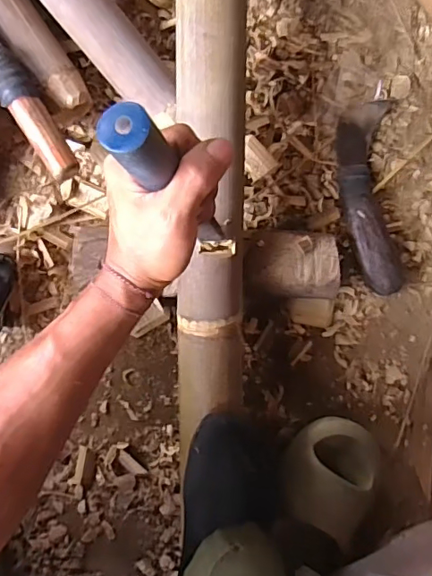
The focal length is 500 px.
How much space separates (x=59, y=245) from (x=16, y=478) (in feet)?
0.981

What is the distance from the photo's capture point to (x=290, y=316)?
1.883 ft

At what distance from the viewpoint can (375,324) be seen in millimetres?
586

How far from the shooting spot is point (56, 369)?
296mm

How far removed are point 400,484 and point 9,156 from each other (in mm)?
576

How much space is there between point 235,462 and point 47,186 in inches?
13.43

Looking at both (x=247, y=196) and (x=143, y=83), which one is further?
(x=247, y=196)

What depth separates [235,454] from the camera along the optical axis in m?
0.471

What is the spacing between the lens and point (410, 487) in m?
0.603

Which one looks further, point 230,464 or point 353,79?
point 353,79

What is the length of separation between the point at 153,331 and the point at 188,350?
0.090m

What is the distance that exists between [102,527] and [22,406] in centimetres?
34.9

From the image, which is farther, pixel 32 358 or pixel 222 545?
pixel 222 545

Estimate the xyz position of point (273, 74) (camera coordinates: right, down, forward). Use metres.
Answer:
(0.063, -0.236, 0.542)

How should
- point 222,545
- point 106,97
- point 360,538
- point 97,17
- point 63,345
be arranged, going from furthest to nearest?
point 360,538
point 106,97
point 97,17
point 222,545
point 63,345

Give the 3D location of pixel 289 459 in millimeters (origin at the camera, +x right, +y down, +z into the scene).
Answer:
(80, 185, 562)

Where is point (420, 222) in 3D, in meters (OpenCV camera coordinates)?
(0.235, -0.077, 0.577)

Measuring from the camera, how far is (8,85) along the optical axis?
1.491 feet

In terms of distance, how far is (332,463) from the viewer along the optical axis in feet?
1.852

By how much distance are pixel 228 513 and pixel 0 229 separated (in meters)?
0.362

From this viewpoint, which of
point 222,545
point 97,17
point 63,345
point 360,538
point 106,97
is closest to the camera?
point 63,345

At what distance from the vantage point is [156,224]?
0.284 meters

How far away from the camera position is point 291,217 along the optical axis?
1.866 ft
